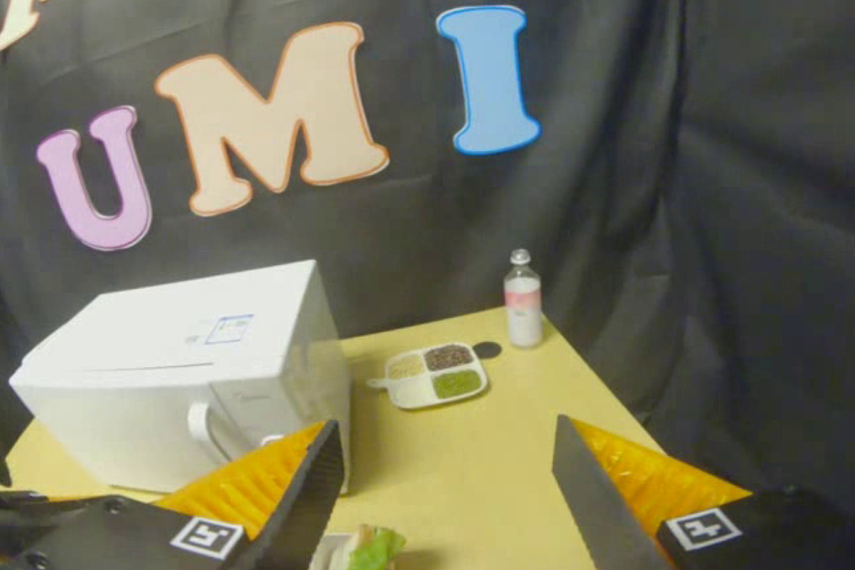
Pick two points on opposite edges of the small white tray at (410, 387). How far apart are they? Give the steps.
Physical size ≈ 15.4 cm
Opposite edges: (385, 388), (481, 363)
Apparent size = √((481 − 385)² + (388 − 363)²) = 99 px
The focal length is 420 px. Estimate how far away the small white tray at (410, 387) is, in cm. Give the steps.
Depth = focal length × physical size / apparent size = 420 × 15.4 / 99 = 65.3 cm
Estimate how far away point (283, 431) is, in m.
0.350
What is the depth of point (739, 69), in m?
0.543
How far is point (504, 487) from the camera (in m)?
0.415
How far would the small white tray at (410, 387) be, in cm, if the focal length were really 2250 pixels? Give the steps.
Depth = focal length × physical size / apparent size = 2250 × 15.4 / 99 = 350.0 cm
